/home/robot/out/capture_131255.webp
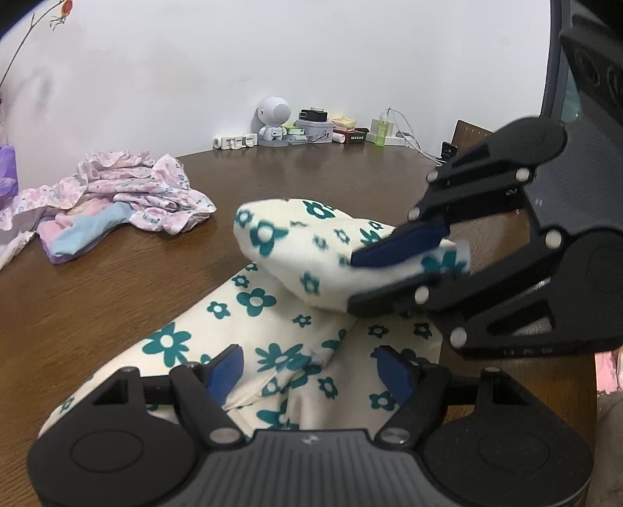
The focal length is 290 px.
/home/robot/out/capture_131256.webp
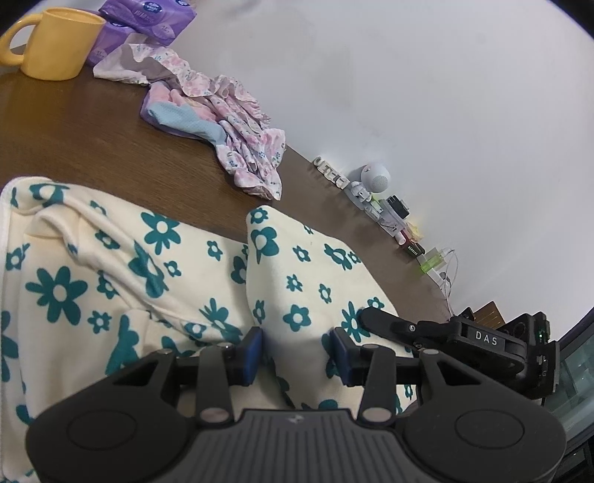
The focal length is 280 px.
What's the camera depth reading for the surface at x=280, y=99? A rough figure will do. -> 55 centimeters
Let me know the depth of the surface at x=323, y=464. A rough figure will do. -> 4 centimeters
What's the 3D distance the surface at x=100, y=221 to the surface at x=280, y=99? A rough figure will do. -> 58 centimeters
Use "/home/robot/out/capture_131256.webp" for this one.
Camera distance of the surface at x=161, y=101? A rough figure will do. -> 25 centimeters
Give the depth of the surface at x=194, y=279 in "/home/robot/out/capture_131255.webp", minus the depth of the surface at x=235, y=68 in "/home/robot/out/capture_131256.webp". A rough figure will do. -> -24 centimeters
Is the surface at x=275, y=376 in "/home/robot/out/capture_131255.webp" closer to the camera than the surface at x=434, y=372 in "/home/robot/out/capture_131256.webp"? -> no
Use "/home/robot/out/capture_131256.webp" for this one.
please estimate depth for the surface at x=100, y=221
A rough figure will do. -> 11 centimeters
